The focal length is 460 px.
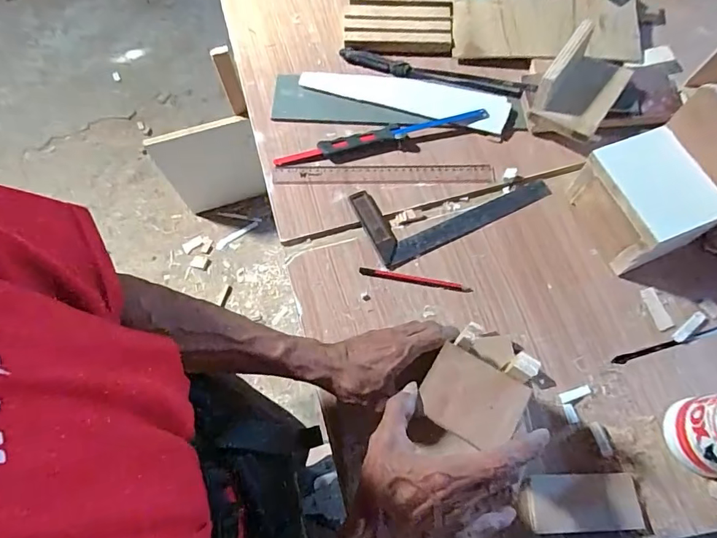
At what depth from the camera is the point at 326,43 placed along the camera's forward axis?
0.725m

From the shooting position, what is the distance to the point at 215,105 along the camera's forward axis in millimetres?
1628

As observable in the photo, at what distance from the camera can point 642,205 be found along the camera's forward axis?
50.9 centimetres

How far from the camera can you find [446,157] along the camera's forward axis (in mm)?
641

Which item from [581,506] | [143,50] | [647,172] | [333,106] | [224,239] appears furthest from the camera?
[143,50]

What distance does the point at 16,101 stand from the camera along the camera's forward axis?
6.008ft

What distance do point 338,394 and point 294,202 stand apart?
28.9cm

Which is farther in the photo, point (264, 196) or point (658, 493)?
point (264, 196)

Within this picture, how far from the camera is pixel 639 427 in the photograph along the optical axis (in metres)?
0.507

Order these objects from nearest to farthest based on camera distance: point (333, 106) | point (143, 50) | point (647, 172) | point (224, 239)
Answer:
1. point (647, 172)
2. point (333, 106)
3. point (224, 239)
4. point (143, 50)

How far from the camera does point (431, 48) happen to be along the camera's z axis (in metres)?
0.712

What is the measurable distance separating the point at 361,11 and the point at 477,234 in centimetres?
41.9

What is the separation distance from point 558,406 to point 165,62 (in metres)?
1.745

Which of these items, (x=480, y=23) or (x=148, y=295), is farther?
(x=480, y=23)

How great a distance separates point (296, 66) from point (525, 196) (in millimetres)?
401

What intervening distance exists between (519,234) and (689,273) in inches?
8.34

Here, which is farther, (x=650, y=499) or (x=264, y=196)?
(x=264, y=196)

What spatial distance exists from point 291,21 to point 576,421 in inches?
28.09

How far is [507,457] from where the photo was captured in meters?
0.345

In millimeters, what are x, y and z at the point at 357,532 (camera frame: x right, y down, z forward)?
(-1, 197, 343)

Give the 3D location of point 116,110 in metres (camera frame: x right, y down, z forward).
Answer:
(-0.907, -0.594, 1.706)

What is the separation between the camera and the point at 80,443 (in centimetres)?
20.7

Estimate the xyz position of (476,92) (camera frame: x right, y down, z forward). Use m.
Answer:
(0.173, -0.260, 0.675)
